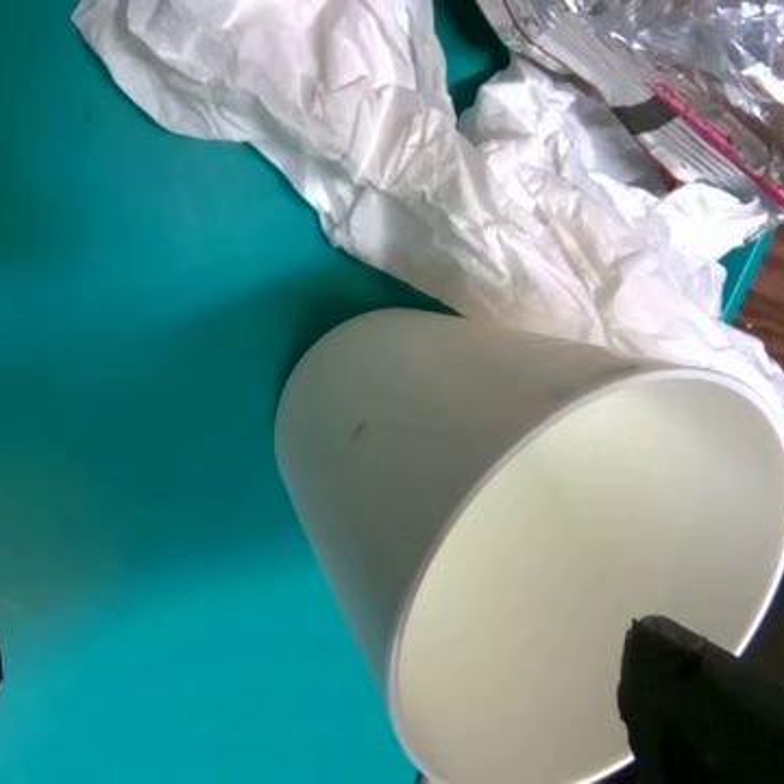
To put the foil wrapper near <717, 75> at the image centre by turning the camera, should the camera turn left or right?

Right.

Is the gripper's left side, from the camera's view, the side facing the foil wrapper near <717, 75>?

No.

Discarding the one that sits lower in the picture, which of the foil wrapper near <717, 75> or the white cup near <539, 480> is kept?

The foil wrapper.

